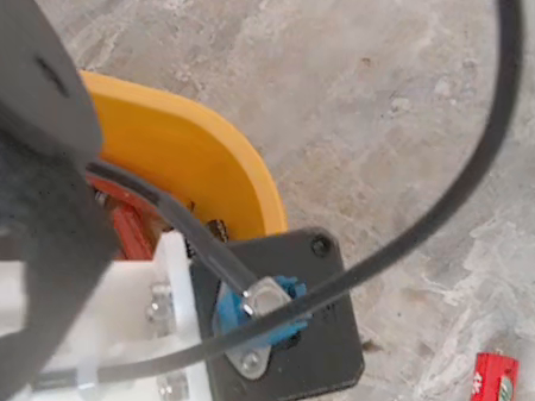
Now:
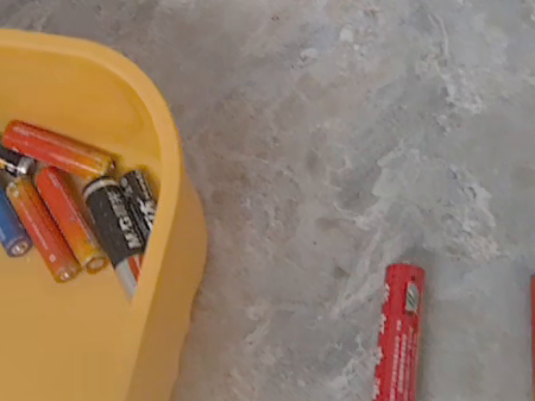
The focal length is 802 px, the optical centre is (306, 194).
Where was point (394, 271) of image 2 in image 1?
[486, 360]
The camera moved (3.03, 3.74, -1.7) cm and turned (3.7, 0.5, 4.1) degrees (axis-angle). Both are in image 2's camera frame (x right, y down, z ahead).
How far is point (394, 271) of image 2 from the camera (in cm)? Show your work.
Match in image 1: (486, 360)
Lens distortion: small, but non-square pixels can throw off triangulation
Depth ~ 26.9 cm
